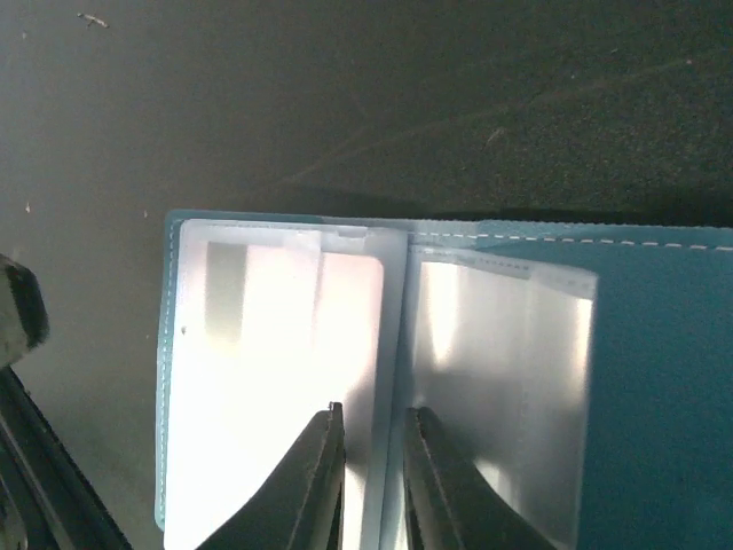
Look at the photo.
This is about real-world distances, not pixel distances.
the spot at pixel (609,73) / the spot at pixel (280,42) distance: 9.2 cm
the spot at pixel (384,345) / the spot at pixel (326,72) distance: 7.4 cm
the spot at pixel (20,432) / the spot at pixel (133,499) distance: 13.8 cm
